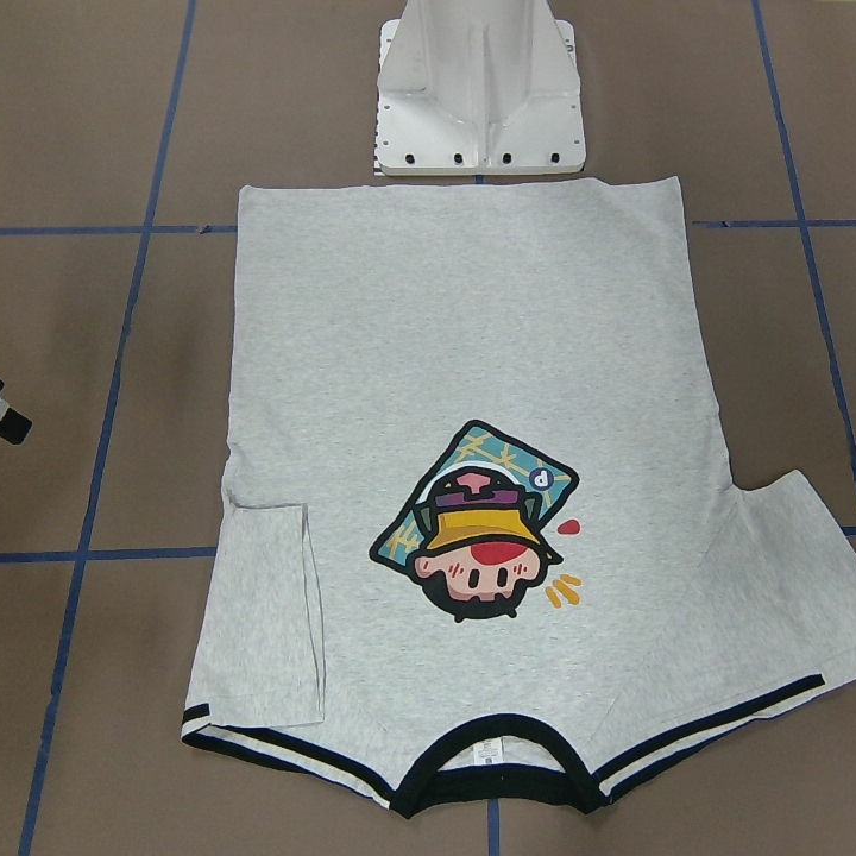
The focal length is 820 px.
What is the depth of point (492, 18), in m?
0.91
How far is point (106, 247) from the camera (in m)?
0.96
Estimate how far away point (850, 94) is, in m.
1.12
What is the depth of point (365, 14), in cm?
113.7
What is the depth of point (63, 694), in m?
0.76
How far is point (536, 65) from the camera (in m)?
1.03
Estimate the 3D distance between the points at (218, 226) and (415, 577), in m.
0.50
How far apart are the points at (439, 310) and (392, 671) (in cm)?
40.1
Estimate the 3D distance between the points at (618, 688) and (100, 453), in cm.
58.0
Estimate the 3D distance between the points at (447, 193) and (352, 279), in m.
0.17
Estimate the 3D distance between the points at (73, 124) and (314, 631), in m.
0.74
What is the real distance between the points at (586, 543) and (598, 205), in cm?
43.2
